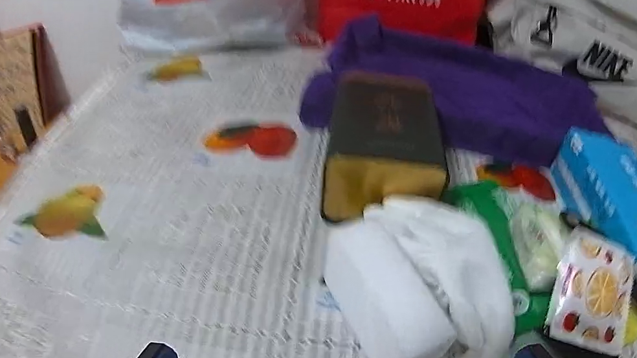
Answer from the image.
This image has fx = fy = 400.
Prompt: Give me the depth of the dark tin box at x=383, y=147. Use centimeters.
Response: Roughly 24.4 centimeters

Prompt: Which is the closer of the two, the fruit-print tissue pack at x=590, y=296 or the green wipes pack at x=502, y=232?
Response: The fruit-print tissue pack

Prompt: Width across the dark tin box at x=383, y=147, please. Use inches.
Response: Roughly 3.0 inches

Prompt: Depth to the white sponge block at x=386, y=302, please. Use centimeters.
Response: Roughly 18.1 centimeters

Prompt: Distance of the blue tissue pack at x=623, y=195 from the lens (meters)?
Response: Roughly 0.258 meters

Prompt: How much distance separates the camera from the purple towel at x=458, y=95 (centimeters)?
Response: Roughly 43.2 centimeters

